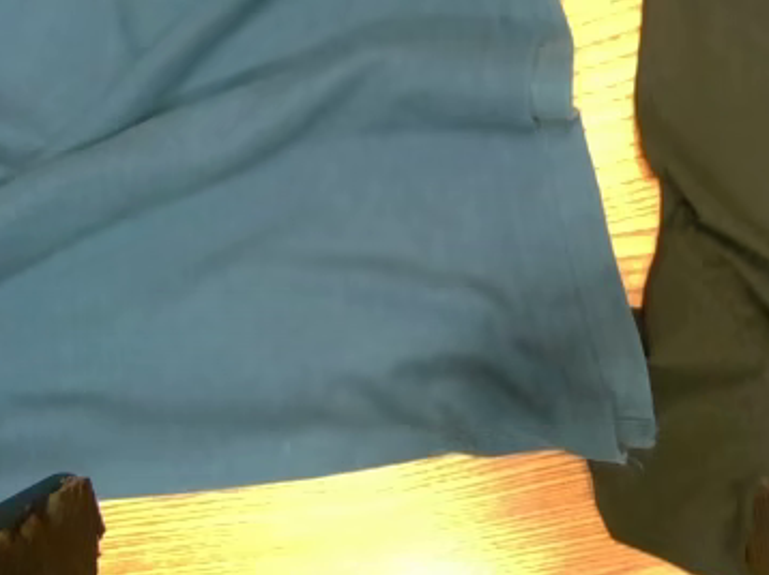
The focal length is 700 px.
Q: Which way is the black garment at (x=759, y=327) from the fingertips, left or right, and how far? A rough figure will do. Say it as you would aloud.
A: Fifteen centimetres to the right.
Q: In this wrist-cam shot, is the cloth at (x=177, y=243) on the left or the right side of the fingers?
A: Left.
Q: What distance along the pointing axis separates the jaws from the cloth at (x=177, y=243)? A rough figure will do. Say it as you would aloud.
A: Twenty-six centimetres.
